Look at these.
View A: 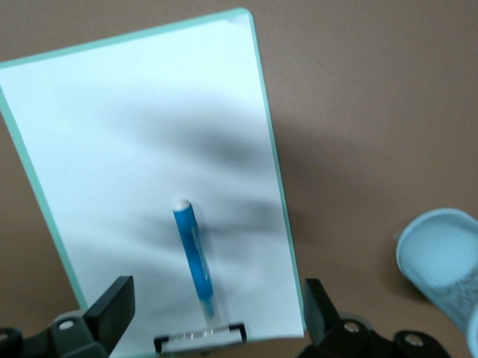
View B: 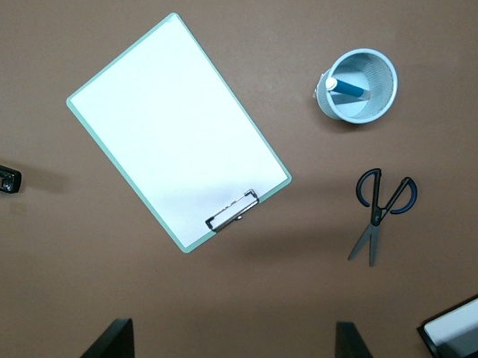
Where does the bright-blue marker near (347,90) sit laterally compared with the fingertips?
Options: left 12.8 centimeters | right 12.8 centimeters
right 12.8 centimeters
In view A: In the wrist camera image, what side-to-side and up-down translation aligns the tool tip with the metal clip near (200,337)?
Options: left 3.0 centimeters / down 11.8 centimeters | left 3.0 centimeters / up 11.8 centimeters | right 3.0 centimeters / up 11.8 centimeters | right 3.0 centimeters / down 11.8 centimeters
left 3.0 centimeters / down 11.8 centimeters
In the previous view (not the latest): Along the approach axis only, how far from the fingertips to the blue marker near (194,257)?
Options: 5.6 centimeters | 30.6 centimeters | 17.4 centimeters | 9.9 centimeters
9.9 centimeters
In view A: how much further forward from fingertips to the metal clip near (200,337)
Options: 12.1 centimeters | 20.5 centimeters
12.1 centimeters
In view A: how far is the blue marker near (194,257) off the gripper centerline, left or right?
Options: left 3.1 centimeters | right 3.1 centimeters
left 3.1 centimeters
